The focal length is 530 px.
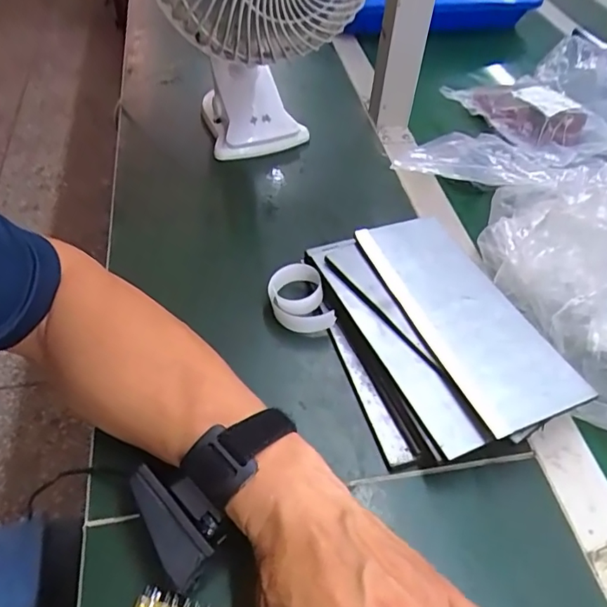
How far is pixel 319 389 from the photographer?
15.57 inches

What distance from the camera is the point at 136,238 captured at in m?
0.516

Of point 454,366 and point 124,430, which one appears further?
point 454,366

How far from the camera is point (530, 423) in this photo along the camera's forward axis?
13.31 inches

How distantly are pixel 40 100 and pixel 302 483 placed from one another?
190.6cm

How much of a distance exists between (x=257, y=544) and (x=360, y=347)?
17.2 cm

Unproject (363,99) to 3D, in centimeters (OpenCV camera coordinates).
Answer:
(7.5, -25.5, 66.1)

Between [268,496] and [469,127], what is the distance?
558mm

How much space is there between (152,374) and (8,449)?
0.976 metres

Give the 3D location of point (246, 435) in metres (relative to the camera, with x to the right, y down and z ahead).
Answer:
(-0.031, 0.073, 0.292)

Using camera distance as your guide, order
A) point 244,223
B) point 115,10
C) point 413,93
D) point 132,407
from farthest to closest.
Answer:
point 115,10 → point 413,93 → point 244,223 → point 132,407

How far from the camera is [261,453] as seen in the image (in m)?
0.287

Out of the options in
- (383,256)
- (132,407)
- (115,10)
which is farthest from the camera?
(115,10)

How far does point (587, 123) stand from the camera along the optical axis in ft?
2.075

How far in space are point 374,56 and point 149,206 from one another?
1.175 feet

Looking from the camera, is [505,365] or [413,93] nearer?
[505,365]

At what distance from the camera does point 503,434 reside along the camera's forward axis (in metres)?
0.330

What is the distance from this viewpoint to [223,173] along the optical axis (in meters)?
0.570

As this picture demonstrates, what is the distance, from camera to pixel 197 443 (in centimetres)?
29.2

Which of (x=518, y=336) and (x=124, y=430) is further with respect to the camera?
(x=518, y=336)

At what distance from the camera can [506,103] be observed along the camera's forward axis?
0.686 metres

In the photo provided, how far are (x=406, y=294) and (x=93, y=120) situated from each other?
188.1cm

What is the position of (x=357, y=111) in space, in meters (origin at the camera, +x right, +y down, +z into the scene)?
(0.067, -0.240, 0.660)
